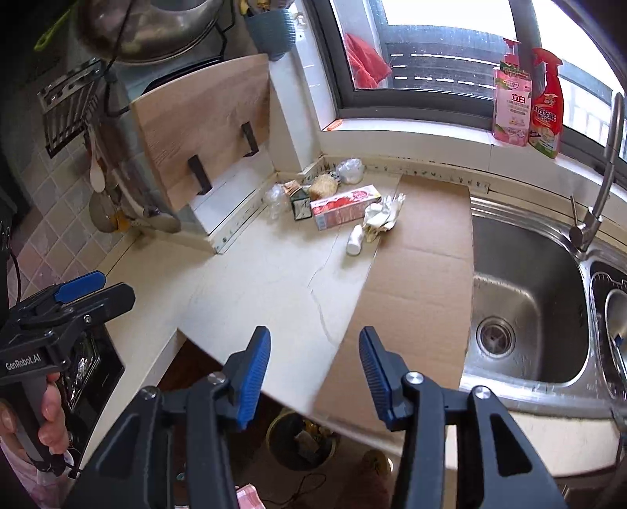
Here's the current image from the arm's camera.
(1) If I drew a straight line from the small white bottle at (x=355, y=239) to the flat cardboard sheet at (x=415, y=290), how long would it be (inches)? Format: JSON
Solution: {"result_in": 5.0}
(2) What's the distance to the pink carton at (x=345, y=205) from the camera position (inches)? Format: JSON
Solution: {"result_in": 16.9}
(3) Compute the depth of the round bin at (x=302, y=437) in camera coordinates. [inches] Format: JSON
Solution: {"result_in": 30.3}
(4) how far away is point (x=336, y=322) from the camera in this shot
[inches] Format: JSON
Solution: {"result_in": 12.8}
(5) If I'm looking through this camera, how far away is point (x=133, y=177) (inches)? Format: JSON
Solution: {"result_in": 16.1}
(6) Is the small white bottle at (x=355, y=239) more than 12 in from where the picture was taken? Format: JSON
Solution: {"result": true}
